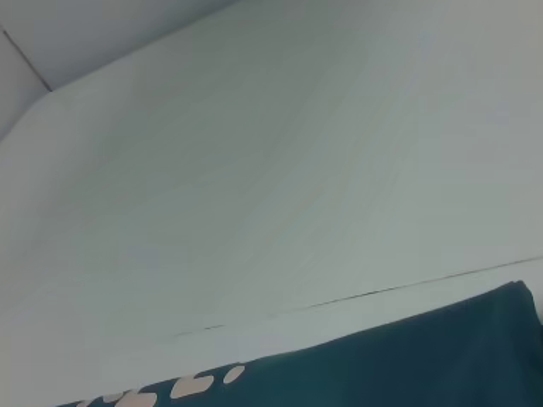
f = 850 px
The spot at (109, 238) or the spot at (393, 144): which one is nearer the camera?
The spot at (393, 144)
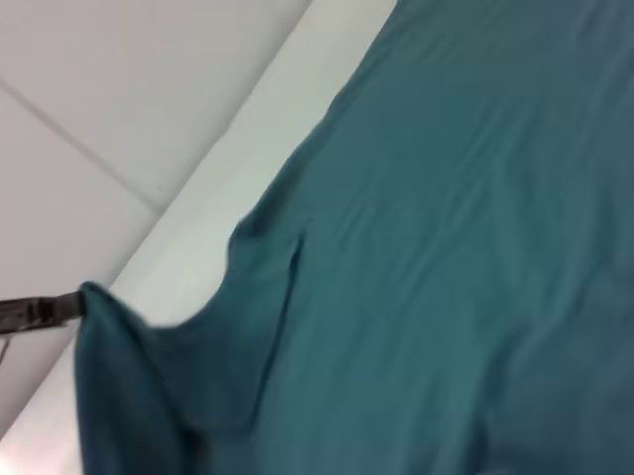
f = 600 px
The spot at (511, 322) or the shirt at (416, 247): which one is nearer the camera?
The spot at (511, 322)
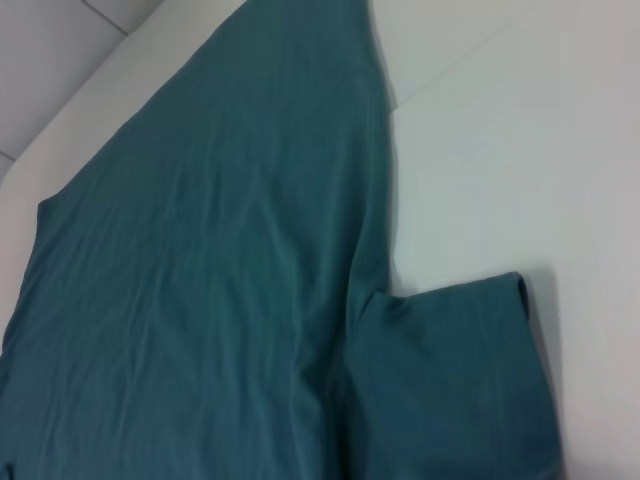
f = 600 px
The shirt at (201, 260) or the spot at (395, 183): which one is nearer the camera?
The spot at (395, 183)
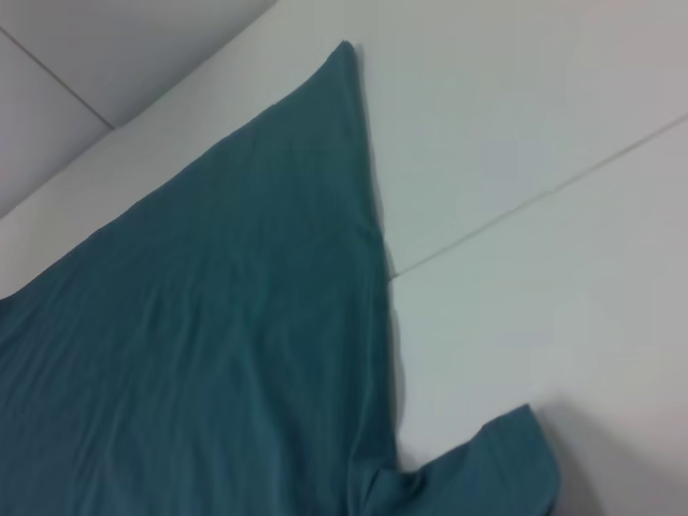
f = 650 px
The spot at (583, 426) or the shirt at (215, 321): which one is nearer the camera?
The spot at (583, 426)
